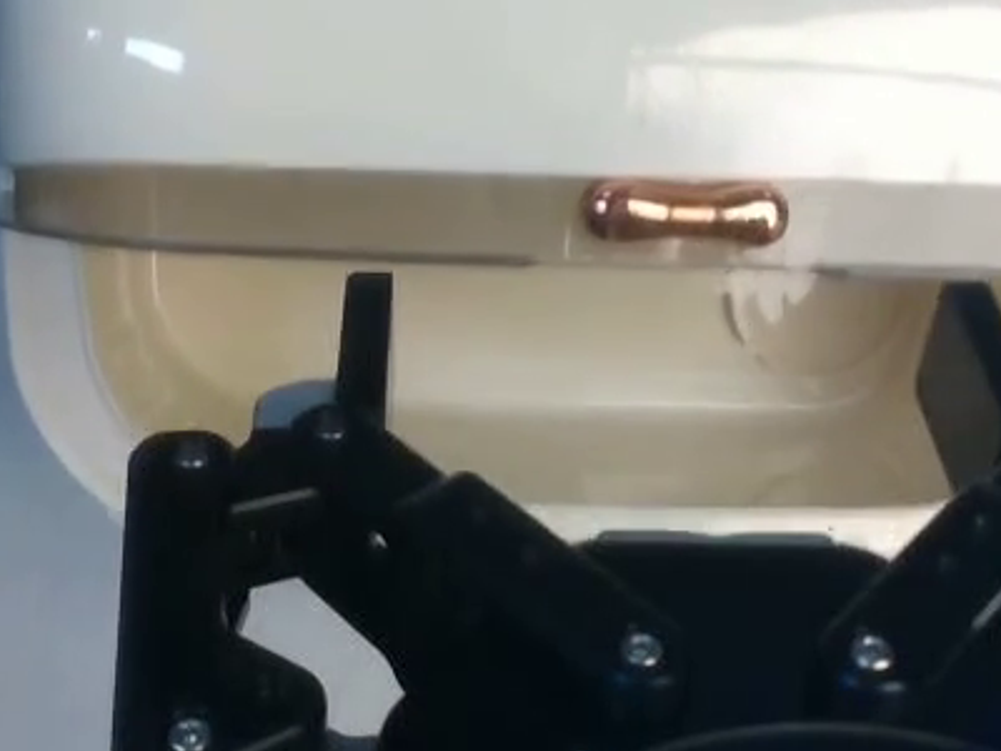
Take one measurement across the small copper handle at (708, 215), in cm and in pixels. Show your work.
True size ~ 4.4 cm
Edge pixels: (584, 215), (787, 215)
Apparent size = 787 - 584 = 203 px
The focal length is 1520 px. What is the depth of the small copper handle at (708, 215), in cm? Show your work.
Distance from the camera = focal length * true size / apparent size = 1520 * 4.4 / 203 = 32.9 cm
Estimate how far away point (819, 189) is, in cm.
32.9
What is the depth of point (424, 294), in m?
0.600
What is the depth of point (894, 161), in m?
0.327
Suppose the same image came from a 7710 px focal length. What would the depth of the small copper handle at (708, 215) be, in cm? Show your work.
Distance from the camera = focal length * true size / apparent size = 7710 * 4.4 / 203 = 167.1 cm
